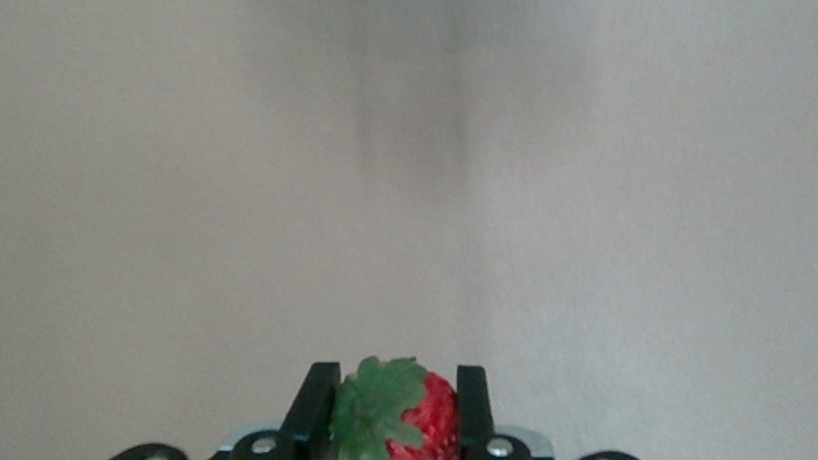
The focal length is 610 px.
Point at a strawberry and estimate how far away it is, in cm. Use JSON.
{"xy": [393, 426], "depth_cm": 13.0}
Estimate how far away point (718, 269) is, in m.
0.250
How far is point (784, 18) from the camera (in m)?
0.233
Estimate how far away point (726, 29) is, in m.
0.236
